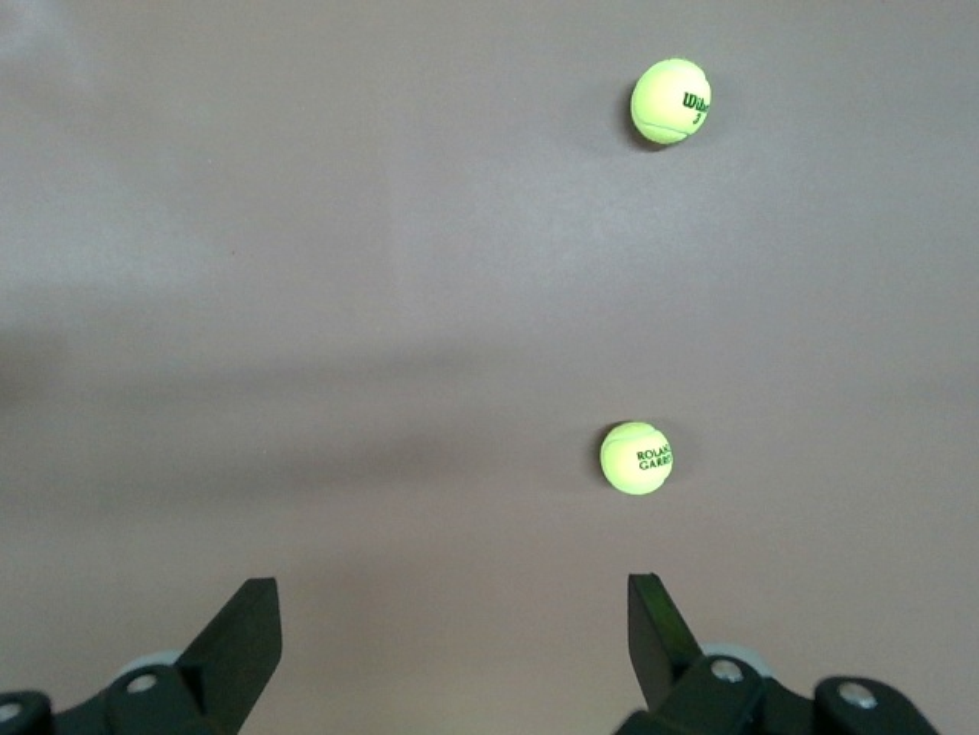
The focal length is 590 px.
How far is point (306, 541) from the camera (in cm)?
62.1
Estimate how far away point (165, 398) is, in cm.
59.9
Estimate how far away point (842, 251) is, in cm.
56.5
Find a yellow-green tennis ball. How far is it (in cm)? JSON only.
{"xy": [670, 95], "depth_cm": 48.7}
